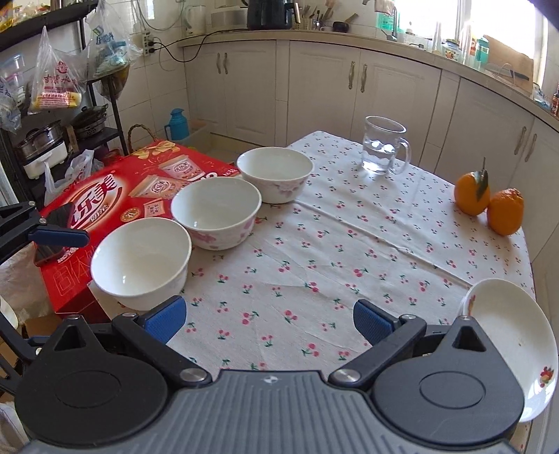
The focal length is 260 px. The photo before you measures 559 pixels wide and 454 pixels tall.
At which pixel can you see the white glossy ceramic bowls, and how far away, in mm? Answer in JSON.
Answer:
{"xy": [216, 210], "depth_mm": 350}

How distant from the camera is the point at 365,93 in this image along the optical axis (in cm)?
101.8

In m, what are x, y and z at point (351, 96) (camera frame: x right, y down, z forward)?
(0.390, -0.689, 1.072)

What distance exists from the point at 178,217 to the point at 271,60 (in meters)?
1.29

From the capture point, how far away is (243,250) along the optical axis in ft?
1.06

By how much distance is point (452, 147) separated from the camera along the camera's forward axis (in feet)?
2.97

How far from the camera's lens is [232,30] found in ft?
3.84

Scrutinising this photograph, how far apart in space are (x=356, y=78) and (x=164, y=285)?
121.7 cm

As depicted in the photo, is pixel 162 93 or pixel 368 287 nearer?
pixel 368 287

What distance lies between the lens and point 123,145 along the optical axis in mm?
1141

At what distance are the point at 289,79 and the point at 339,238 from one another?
120.6 centimetres

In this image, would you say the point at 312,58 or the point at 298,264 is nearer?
the point at 298,264

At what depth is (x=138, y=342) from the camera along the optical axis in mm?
69

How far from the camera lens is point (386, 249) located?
0.33 m

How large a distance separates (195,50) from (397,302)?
1846 millimetres

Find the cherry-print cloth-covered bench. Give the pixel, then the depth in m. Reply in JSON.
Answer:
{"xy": [350, 265], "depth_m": 0.309}

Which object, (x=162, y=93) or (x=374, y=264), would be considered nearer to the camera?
(x=374, y=264)

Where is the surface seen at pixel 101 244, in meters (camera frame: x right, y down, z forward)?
(-0.189, 0.005, 0.248)

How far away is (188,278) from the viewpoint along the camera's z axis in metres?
0.29
